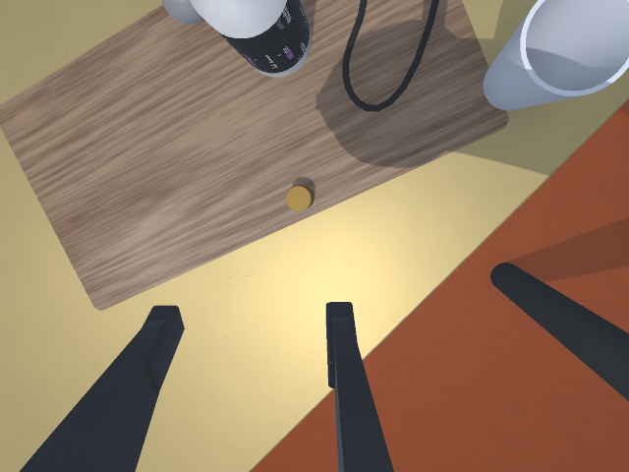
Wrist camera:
**Question:** Please report the distance between the lens and the cylinder @ (300, 198). Give it in mm.
**Answer:** 345

**Question:** Let me check the distance from the cylinder @ (300, 198) to the spot at (157, 61). Give it in mm.
**Answer:** 193

**Question:** Find the depth of the cup @ (560, 53). Give it in mm.
**Answer:** 284

**Question:** Please tell me the depth of the spot at (396, 347) as seen from the camera. Give it in mm.
**Answer:** 1299

**Question:** Length of the straight line joining the spot at (305, 438) and the cup @ (560, 53)? Give it in mm.
**Answer:** 1435

**Question:** What is the Euclidean distance between the spot at (15, 231) and the spot at (60, 158)? Give it in mm.
**Answer:** 101

